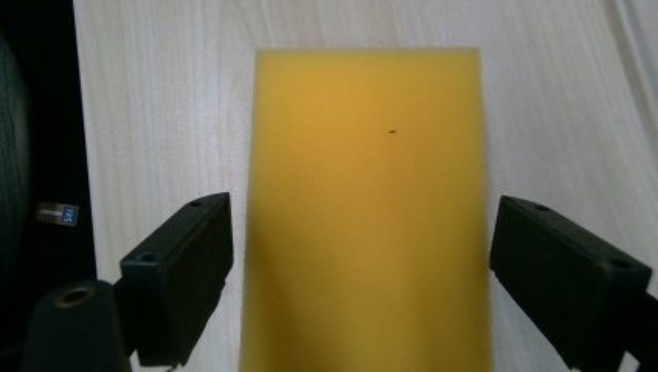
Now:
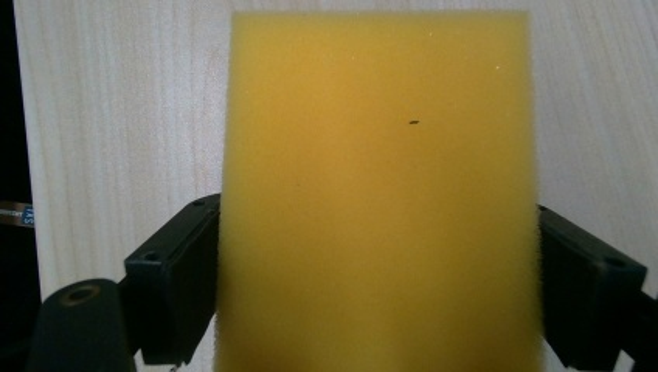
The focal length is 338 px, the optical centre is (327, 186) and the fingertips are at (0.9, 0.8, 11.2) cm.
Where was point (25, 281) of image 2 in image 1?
[65, 273]
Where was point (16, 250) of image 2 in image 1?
[57, 244]
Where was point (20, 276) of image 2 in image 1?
[61, 269]
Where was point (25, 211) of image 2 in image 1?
[64, 211]
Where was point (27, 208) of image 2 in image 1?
[66, 208]
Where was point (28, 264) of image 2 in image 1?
[67, 257]
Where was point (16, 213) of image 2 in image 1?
[57, 213]
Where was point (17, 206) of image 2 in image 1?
[58, 207]
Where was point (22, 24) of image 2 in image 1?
[83, 54]
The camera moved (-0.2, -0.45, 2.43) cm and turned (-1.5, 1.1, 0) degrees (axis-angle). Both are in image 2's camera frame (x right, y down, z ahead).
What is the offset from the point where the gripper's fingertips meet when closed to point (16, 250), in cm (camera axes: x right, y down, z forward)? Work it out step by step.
Match in image 1: (57, 244)
Lens distortion: small
Without the rotation = (57, 244) rotated by (1.5, -1.1, 0) degrees = (47, 236)
Disparity in x = 47 - 16 = 31 px
Pixels from centre = 47 - 327 = -280 px
Depth = (focal length × move right - pixels from centre × move ahead) / disparity = (338 × (-0.2) - (-280) × 2.43) / 31 = (-67.6 - (-680.4)) / 31 = 612.8 / 31 = 19.8 cm
Right of the camera ≈ -18.4 cm
Down from the camera ≈ 3.7 cm
From the fingertips = (right, down, depth) - fingertips = (-18.4, 3.7, 19.8) - (0.9, 0.8, 11.2) = (-19.3, 2.9, 8.6) cm
Would closing now pinch that exact spot? no
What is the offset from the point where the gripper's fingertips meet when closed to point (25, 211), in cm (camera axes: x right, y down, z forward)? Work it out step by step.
Match in image 1: (64, 211)
Lens distortion: small
Without the rotation = (64, 211) rotated by (1.5, -1.1, 0) degrees = (54, 202)
Disparity in x = 54 - 25 = 29 px
Pixels from centre = 54 - 327 = -273 px
Depth = (focal length × move right - pixels from centre × move ahead) / disparity = (338 × (-0.2) - (-273) × 2.43) / 29 = (-67.6 - (-663.39)) / 29 = 595.79 / 29 = 20.5 cm
Right of the camera ≈ -18.5 cm
Down from the camera ≈ 1.5 cm
From the fingertips = (right, down, depth) - fingertips = (-18.5, 1.5, 20.5) - (0.9, 0.8, 11.2) = (-19.4, 0.7, 9.3) cm
Would closing now pinch that exact spot? no
